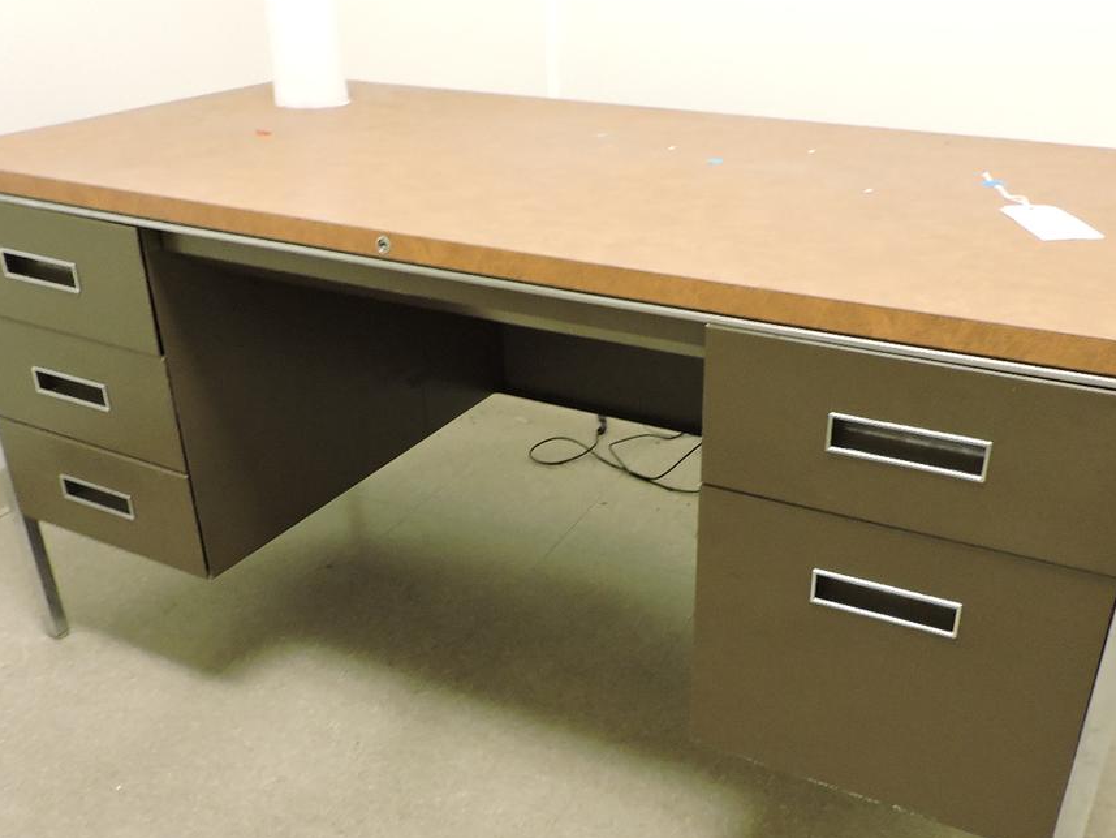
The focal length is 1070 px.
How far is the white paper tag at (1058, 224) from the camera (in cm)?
114.6
